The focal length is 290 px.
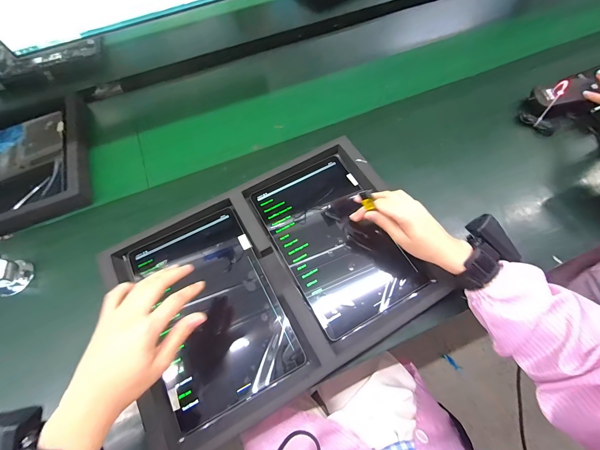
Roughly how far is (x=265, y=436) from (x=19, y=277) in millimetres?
491

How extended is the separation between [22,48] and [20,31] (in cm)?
2.7

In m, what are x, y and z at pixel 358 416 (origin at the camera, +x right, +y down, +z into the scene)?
(0.101, 0.327, 0.491)

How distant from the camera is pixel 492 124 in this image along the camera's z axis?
21.26 inches

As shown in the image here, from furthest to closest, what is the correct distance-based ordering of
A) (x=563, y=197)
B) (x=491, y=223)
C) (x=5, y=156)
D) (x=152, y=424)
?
(x=5, y=156) → (x=563, y=197) → (x=491, y=223) → (x=152, y=424)

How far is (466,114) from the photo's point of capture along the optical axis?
21.17 inches

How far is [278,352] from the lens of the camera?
14.54 inches

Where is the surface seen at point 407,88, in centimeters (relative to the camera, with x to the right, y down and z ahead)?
(22.8, -29.0, 60.8)

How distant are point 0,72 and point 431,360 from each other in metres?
1.494

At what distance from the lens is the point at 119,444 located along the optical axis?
1.145 ft

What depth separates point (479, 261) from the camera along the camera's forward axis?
346mm

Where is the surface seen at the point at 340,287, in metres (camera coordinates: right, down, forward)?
(0.057, 0.088, 0.408)

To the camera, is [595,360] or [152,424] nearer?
[595,360]

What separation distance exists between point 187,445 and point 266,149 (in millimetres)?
458

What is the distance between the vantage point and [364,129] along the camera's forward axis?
1.873 feet

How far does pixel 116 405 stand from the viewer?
0.235m

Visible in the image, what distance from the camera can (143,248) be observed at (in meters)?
0.429

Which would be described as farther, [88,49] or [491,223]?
[88,49]

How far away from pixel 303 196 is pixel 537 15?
1329 mm

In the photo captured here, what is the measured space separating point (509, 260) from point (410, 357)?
0.827 m

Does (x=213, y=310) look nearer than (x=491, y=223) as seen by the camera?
No

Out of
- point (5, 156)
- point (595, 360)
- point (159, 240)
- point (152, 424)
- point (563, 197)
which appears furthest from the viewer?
point (5, 156)

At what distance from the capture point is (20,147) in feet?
1.929
